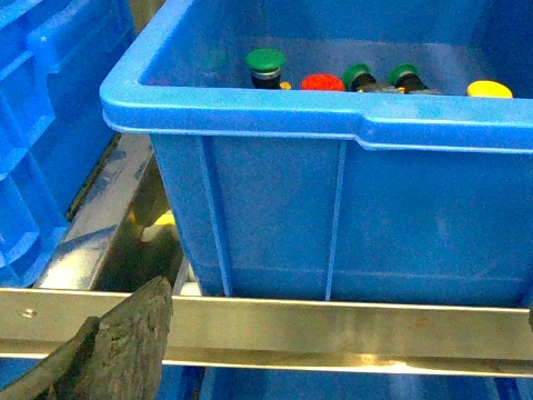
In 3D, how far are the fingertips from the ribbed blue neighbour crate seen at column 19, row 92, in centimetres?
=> 28.4 centimetres
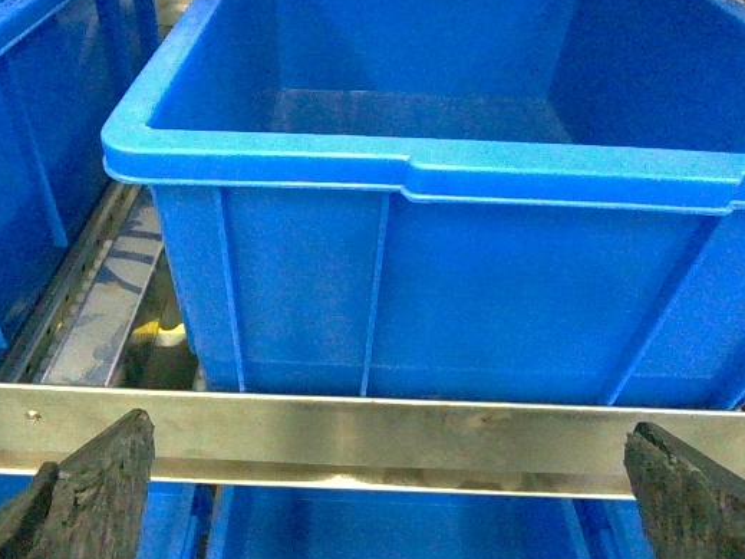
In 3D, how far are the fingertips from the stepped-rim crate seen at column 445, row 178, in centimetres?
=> 11.9 centimetres
